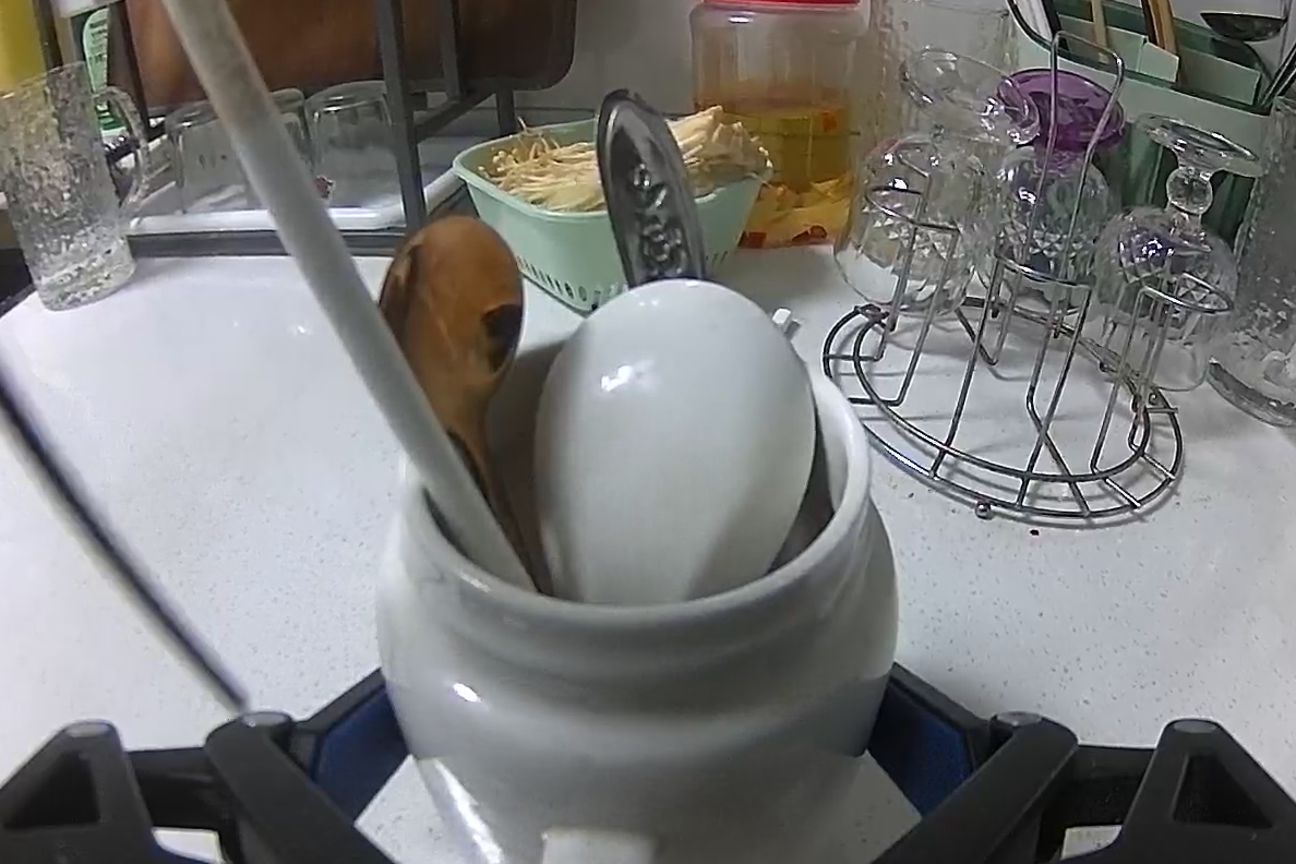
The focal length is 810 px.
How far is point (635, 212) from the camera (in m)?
0.12
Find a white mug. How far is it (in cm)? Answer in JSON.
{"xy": [633, 672], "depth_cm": 8.3}
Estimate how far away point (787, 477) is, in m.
0.10
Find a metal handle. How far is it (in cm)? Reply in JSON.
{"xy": [645, 205], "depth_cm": 11.5}
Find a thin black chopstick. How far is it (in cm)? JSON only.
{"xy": [22, 421], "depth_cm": 33.7}
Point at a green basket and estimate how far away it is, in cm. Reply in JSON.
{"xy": [556, 247], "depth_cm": 34.5}
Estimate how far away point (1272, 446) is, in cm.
30.0
